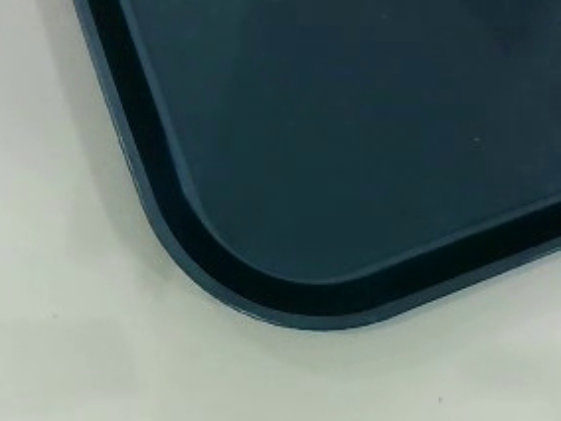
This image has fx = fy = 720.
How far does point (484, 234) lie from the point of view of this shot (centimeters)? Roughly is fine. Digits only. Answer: 24
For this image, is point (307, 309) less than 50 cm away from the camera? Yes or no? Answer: yes
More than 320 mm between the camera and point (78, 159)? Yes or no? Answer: no
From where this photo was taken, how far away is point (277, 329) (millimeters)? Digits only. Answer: 239
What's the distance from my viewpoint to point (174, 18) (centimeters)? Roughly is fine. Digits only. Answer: 24
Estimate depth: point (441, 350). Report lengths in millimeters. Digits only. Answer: 244
